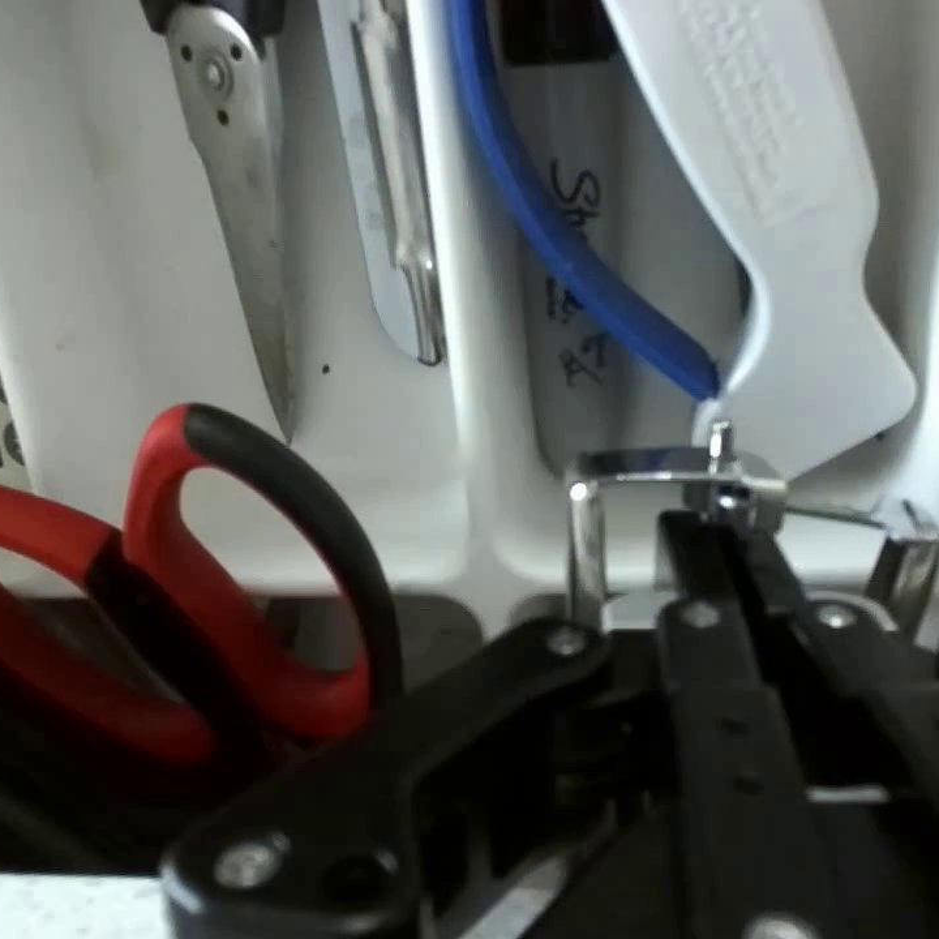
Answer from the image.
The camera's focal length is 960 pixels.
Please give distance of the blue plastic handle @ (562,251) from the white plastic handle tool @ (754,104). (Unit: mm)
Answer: 41
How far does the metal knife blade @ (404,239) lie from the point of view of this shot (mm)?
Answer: 204
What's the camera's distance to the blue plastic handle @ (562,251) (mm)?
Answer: 176
